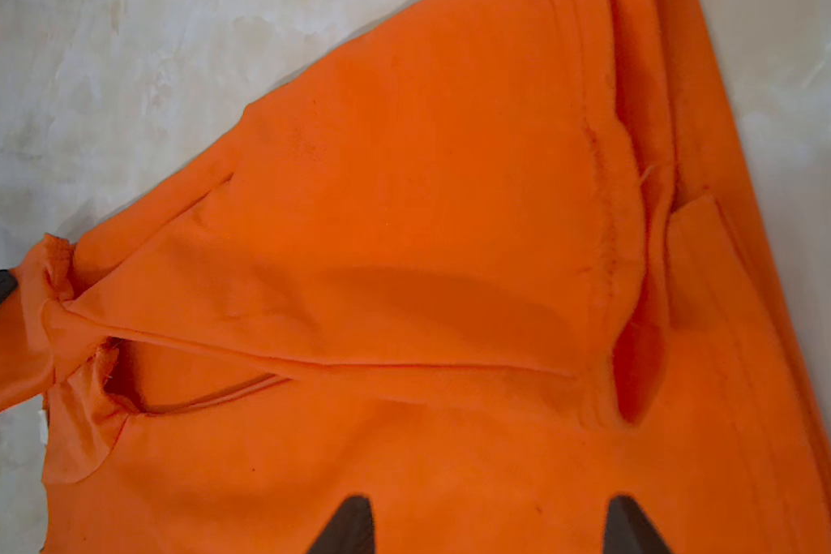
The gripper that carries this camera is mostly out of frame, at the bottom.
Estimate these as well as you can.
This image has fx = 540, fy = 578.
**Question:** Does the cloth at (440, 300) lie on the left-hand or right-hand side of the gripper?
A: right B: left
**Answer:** B

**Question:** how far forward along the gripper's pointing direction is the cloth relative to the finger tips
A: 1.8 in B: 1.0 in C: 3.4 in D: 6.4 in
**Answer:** C

